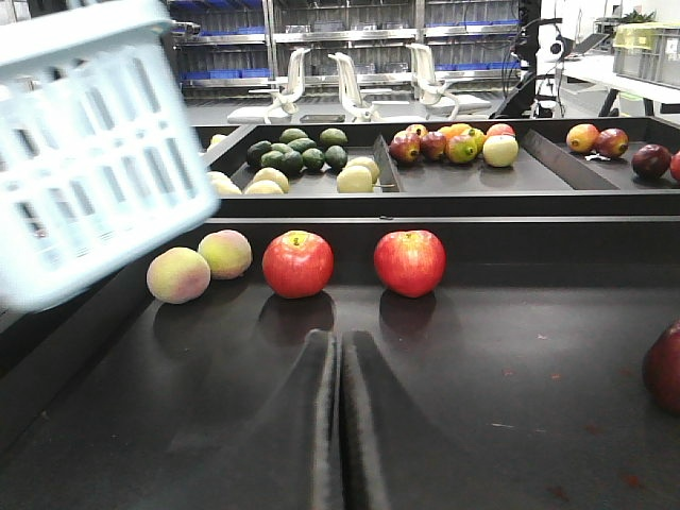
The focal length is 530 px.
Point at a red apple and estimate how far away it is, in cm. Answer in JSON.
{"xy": [299, 257], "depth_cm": 69.9}
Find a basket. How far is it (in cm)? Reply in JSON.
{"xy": [104, 181], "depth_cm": 40.4}
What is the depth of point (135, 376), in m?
0.584
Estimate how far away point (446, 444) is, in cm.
7.5
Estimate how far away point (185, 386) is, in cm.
56.6
